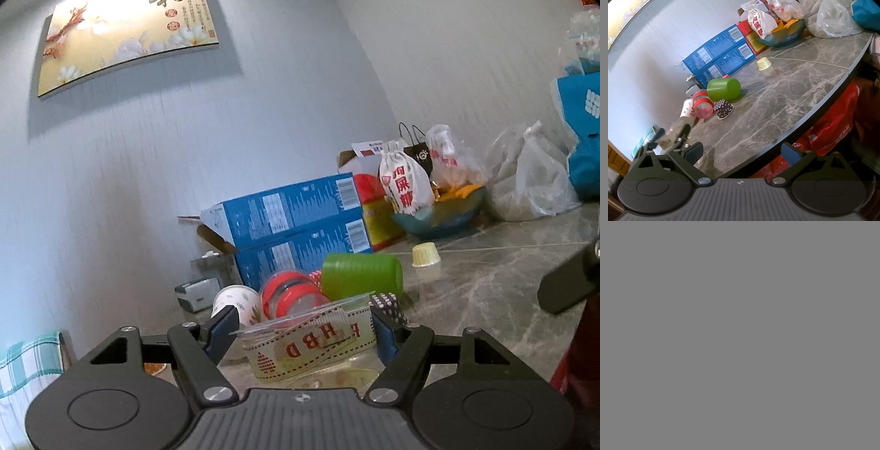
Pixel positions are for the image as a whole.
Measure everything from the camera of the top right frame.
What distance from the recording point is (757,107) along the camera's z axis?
0.849 ft

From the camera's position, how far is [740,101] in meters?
0.327

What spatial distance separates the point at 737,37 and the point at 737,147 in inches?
21.52

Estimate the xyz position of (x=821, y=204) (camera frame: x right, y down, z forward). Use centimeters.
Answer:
(3.2, 3.7, 3.3)

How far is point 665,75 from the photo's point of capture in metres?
0.750

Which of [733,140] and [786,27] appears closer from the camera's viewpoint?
[733,140]

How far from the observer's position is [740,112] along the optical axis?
0.284 meters

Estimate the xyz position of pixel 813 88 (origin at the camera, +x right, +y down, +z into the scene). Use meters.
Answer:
(0.126, -0.042, 0.196)

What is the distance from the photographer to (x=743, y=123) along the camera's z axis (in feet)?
0.817

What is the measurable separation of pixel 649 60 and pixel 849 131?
1.209 m

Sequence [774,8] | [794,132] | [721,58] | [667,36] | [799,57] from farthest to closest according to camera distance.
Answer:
1. [667,36]
2. [721,58]
3. [774,8]
4. [799,57]
5. [794,132]

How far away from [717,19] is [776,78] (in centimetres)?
73.0

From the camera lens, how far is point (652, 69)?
27.62 inches

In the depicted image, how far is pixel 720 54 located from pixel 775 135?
0.521 m

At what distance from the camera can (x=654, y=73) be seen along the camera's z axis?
0.716 metres

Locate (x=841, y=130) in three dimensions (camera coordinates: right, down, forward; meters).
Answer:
(0.340, 0.060, 0.332)

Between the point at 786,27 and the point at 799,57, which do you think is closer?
the point at 799,57

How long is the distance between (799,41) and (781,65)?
203 mm

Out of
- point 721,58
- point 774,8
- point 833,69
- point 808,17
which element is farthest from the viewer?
point 721,58

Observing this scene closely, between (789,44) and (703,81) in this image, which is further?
(703,81)

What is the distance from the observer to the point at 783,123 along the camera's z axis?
186mm

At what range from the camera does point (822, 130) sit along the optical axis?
0.307m

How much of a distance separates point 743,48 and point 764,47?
0.451ft
